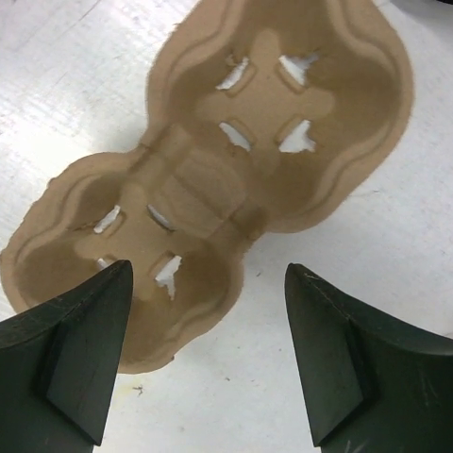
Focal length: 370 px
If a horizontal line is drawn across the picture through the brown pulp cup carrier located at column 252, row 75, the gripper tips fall below it.
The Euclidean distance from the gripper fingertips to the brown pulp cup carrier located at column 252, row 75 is 4.3 inches.
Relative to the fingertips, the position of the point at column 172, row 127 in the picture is higher.
